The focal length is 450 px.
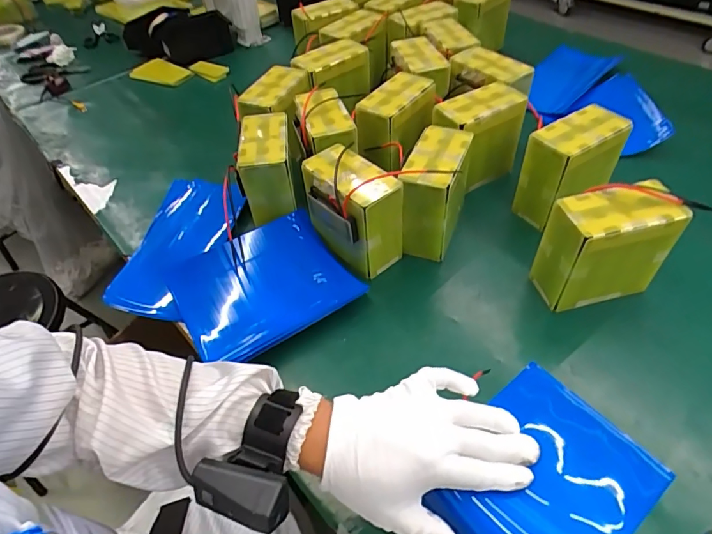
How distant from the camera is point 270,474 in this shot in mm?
322

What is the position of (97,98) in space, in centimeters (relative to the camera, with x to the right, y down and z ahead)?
(-61.4, -39.9, 107.1)

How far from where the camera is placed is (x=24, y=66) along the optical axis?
3.899 feet

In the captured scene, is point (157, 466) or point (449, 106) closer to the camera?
point (157, 466)

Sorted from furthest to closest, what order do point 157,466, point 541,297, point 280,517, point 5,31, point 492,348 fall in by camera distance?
point 5,31, point 541,297, point 492,348, point 157,466, point 280,517

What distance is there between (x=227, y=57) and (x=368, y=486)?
3.847 ft

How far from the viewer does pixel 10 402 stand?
0.27m

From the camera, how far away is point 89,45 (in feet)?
4.14

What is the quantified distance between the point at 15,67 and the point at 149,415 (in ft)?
4.24

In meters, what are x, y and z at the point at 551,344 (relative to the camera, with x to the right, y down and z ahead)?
(0.258, 0.102, 0.596)

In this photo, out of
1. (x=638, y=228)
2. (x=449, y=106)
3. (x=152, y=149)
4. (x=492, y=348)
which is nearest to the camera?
(x=638, y=228)

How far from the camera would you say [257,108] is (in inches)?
29.60

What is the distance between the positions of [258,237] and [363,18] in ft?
2.08

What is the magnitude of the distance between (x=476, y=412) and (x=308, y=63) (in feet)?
2.36

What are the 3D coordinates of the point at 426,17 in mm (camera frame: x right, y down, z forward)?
(156, -550, 995)

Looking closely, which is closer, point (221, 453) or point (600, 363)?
point (221, 453)

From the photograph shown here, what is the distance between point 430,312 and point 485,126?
1.028 ft

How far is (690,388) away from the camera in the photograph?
0.53m

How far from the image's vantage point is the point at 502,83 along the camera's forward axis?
2.548 ft

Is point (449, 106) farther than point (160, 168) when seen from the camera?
No

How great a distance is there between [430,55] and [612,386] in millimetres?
648

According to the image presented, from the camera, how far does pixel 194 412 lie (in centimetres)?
34.8

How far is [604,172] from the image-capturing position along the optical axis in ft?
2.26
